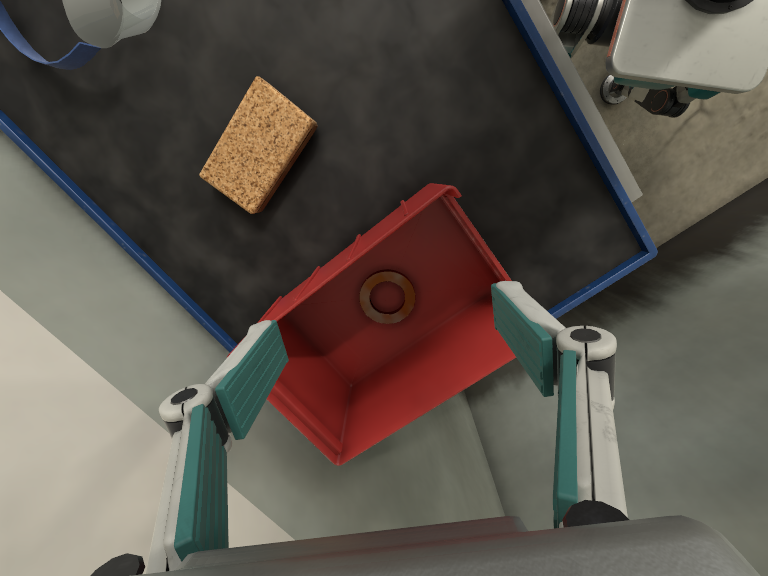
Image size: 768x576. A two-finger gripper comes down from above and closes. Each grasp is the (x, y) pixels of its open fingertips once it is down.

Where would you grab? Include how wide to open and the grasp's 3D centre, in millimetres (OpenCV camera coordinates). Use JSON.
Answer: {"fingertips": [[226, 122], [298, 177]], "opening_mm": 85, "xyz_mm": [-122, -138, 359]}

